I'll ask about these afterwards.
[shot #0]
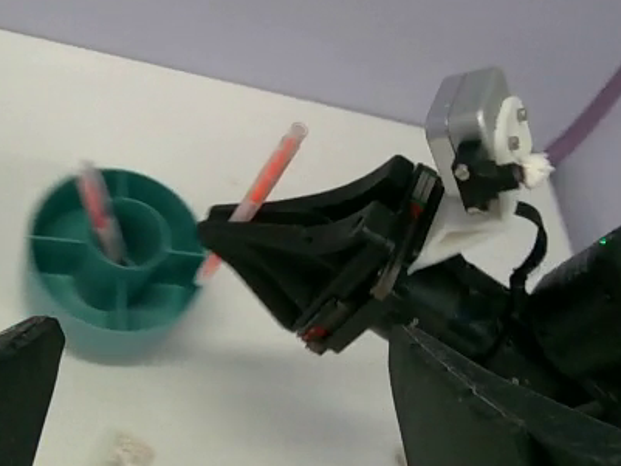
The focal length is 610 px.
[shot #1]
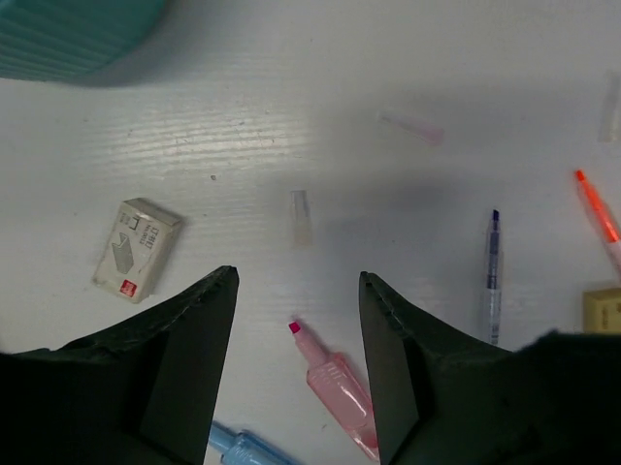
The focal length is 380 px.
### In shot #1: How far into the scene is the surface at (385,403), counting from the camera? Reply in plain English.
I'd say 9.3 cm.

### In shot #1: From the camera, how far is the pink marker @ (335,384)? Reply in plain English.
Close to 23.6 cm.

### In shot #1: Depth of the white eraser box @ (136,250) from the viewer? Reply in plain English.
It's 21.4 cm away.

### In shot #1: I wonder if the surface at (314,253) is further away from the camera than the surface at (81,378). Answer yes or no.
Yes.

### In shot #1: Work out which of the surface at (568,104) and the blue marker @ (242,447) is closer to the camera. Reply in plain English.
The nearer one is the surface at (568,104).

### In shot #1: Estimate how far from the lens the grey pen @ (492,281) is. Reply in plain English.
Around 22.2 cm.

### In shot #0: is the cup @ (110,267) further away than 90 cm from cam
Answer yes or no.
No.

